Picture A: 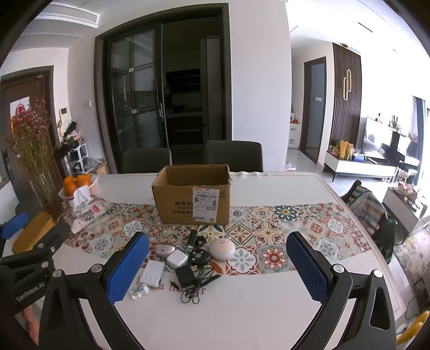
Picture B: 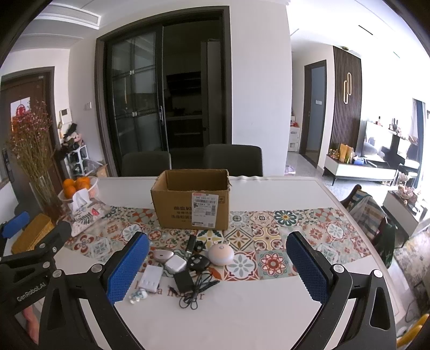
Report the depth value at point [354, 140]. 216.8 centimeters
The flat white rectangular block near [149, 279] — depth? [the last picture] 34.7 centimeters
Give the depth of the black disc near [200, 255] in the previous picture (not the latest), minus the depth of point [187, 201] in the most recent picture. -7.6 centimeters
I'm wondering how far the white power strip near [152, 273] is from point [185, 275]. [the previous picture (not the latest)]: 8.8 centimeters
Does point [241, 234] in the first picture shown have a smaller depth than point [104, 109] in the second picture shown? yes
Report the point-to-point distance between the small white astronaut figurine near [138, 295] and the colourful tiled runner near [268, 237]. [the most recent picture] 41.6 centimeters
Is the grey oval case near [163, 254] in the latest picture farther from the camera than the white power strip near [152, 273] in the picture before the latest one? yes
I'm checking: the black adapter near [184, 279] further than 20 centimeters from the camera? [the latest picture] yes
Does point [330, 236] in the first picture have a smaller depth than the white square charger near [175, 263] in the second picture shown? no
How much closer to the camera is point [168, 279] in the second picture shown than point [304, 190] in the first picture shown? 33.7 centimeters
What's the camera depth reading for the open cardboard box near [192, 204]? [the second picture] 48.2 centimeters
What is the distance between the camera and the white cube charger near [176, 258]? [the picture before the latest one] 39.0 centimeters
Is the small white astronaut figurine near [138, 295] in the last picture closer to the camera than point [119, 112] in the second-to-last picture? yes
